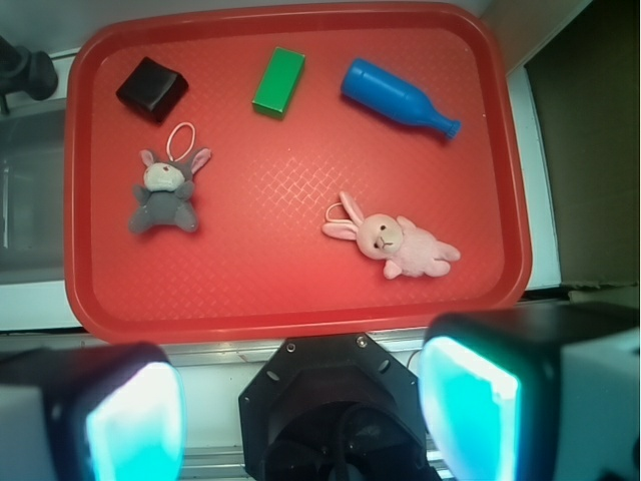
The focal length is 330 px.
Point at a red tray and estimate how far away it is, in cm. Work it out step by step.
Pixel: (299, 311)
Opposite edges: (65, 186), (517, 156)
Size in the image = √((517 - 65)² + (186 - 156)²) = 453 px
Real size ≈ 42.0 cm
Distance = focal length · real size / size in the image = 330 · 42.0 / 453 = 30.6 cm
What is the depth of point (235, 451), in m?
0.29
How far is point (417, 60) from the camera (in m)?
0.32
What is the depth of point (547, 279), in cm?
31.1
